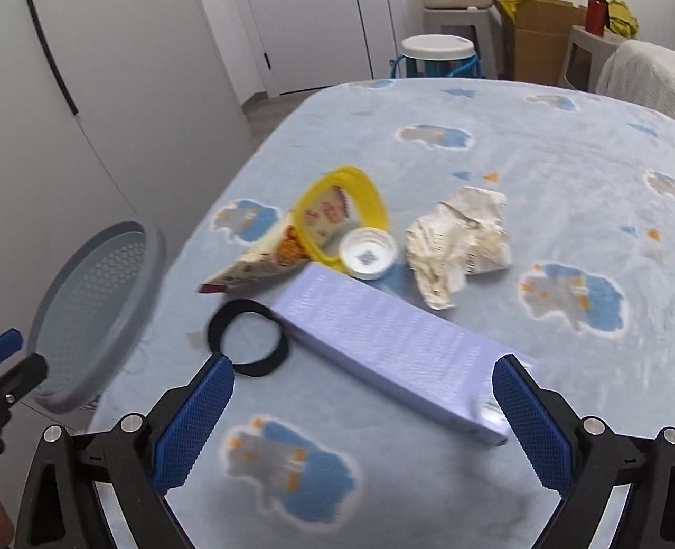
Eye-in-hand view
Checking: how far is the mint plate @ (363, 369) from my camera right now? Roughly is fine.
mint plate not found
Point to a purple box, then give the depth in cm.
(390, 350), 16 cm
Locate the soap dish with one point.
soap dish not visible
